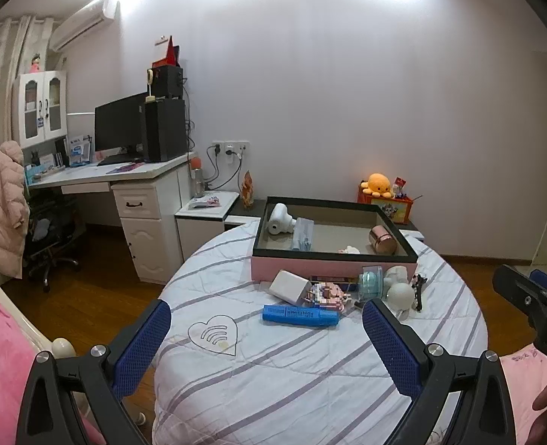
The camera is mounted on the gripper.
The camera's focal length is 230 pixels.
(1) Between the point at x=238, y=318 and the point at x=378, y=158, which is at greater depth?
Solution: the point at x=378, y=158
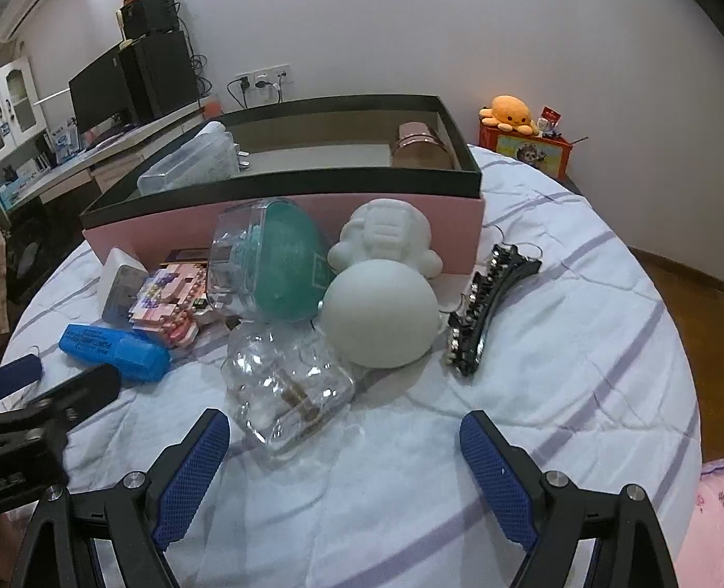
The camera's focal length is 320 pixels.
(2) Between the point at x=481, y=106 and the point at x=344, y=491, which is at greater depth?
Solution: the point at x=481, y=106
